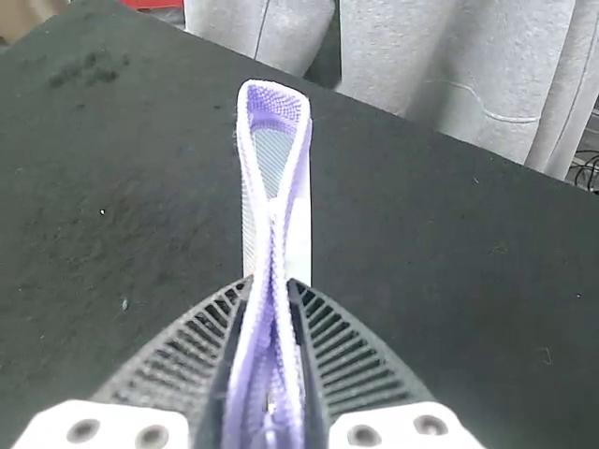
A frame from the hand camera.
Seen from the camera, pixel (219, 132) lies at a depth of 50 centimetres.
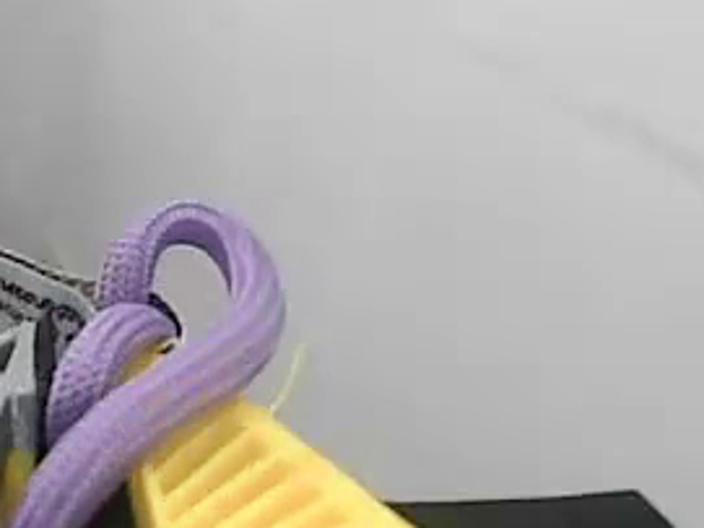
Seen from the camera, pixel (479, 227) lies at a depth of 108 centimetres.
